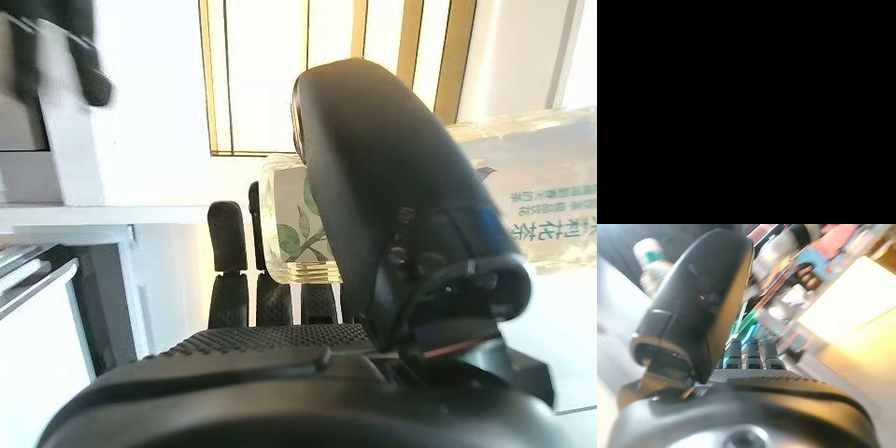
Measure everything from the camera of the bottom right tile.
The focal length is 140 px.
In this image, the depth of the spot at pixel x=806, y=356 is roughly 38.4 cm.
